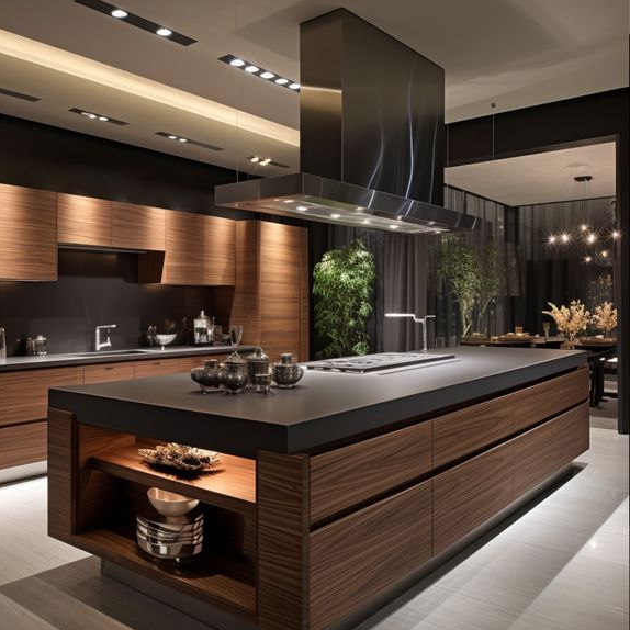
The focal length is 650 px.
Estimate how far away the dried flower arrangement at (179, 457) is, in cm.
267.4
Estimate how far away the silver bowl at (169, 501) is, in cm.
260.4
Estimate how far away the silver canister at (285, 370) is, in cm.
296.1
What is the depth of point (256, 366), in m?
2.873
